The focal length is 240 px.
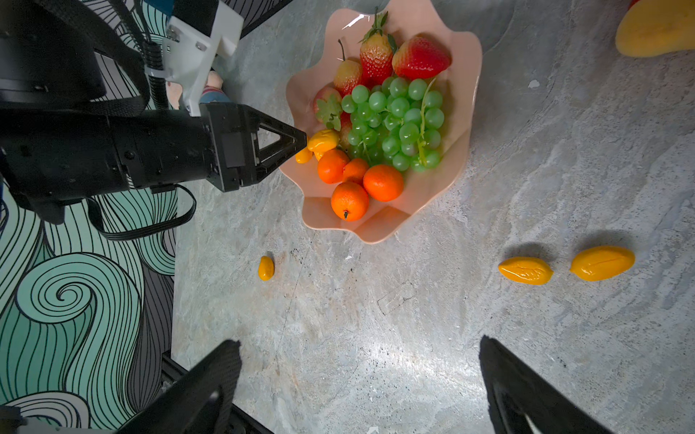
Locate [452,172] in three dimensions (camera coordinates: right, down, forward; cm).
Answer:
(8.0, -3.2, 20.7)

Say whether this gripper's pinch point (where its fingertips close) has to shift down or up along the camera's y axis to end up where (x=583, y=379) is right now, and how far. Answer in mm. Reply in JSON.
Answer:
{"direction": "down", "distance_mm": 79}

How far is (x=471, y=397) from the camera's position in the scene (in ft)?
0.817

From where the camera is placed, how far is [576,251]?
21.0 cm

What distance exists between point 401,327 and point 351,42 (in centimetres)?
32.4

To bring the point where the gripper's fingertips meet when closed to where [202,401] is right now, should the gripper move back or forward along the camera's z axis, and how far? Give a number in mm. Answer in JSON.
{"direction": "back", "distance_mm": 28}

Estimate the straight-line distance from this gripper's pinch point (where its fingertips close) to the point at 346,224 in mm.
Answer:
193

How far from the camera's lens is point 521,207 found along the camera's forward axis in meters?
0.233

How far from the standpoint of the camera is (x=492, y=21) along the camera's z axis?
25.4 centimetres

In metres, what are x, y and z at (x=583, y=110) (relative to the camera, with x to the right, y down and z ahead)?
(0.195, -0.084, 0.211)

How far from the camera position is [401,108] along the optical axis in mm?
239

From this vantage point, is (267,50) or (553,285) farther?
(267,50)

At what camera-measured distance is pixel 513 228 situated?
236 mm

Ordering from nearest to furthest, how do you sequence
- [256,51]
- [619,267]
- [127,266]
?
[619,267] < [256,51] < [127,266]

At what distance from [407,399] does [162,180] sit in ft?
1.068

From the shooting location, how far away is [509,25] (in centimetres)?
24.5

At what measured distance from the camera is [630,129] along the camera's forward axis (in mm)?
195

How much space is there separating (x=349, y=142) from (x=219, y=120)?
0.495 ft

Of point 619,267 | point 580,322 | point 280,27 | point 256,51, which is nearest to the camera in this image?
point 619,267

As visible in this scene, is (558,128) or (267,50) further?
(267,50)

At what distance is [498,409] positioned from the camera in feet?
0.287

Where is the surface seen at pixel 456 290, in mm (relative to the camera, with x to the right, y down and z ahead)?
(106, 77, 261)

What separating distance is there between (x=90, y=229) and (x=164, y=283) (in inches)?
8.07

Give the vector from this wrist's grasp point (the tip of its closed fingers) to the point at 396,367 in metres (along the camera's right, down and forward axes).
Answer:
(0.048, 0.124, 0.200)

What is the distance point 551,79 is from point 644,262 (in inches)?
6.32

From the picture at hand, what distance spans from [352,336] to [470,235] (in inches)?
7.80
